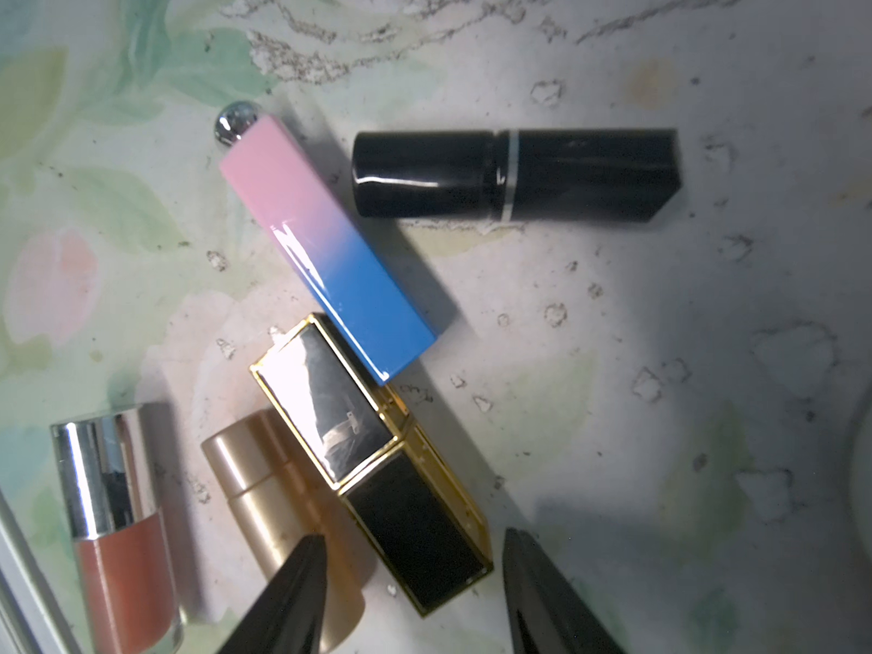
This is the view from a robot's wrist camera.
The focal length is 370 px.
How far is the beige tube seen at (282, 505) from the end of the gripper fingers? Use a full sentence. Right now, the beige tube seen at (282, 505) is 3.5 cm from the gripper tips.
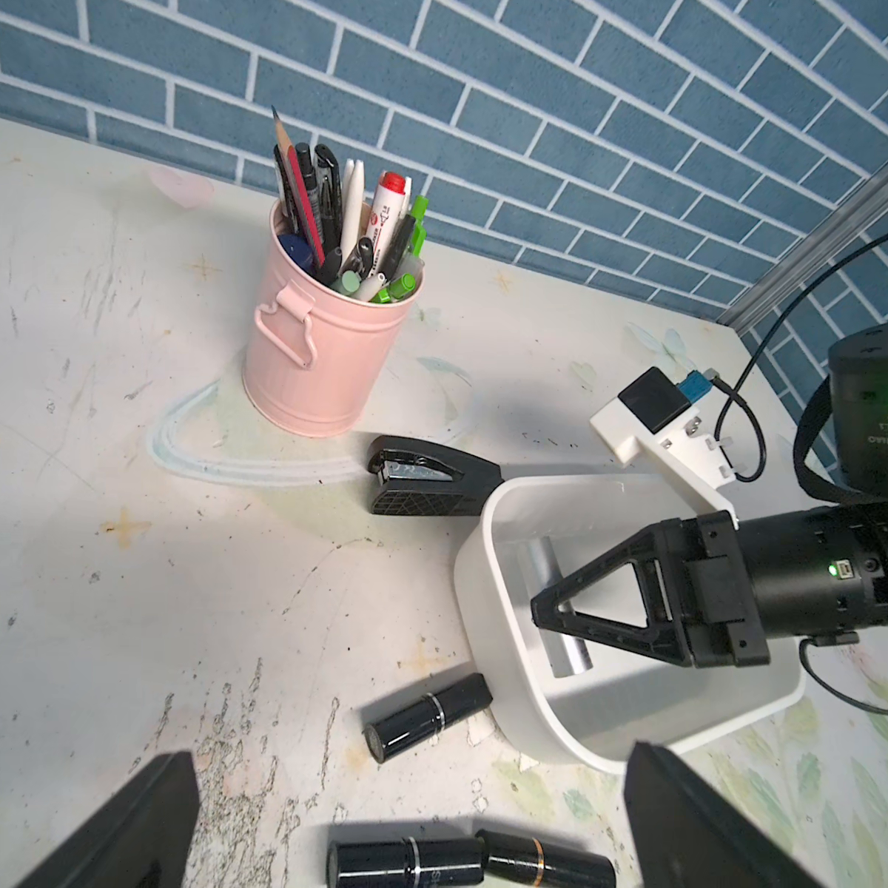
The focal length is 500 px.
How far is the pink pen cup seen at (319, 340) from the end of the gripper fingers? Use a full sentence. Right now, the pink pen cup seen at (319, 340) is 23.4 cm from the gripper tips.
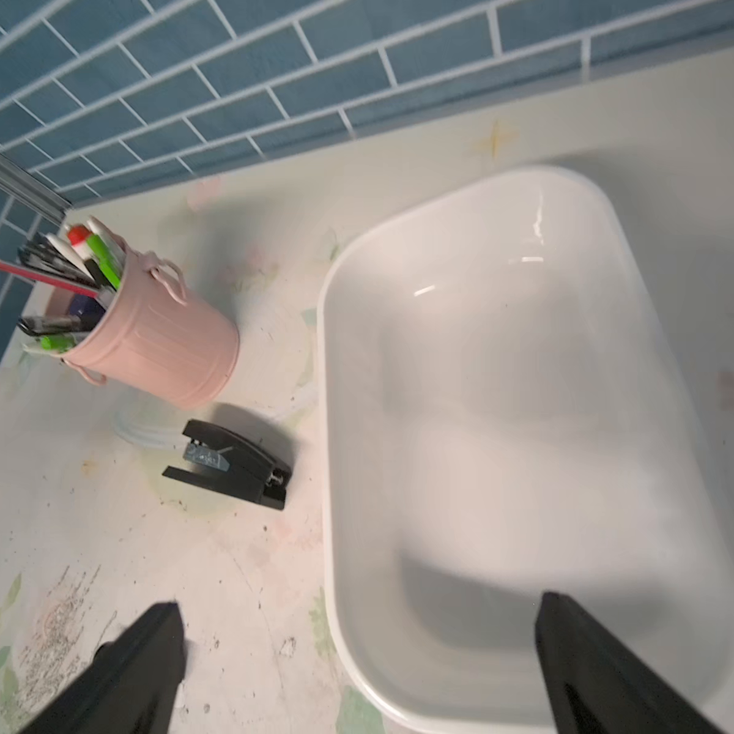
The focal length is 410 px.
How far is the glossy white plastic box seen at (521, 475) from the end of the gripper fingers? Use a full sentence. Right now, the glossy white plastic box seen at (521, 475) is 18.1 cm from the gripper tips.
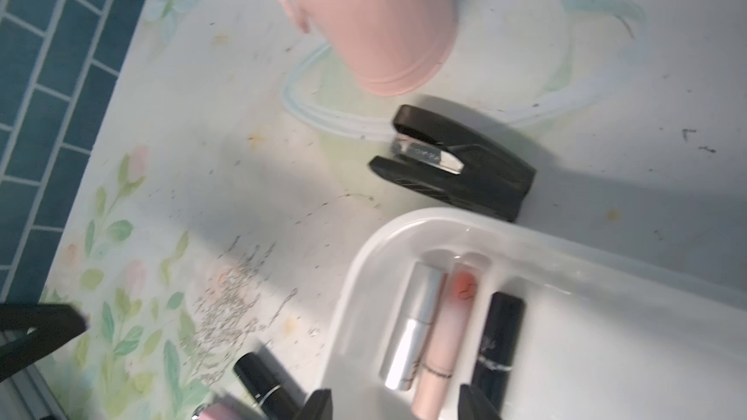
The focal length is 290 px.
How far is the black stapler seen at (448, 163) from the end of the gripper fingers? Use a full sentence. Right now, the black stapler seen at (448, 163) is 13.2 cm from the gripper tips.
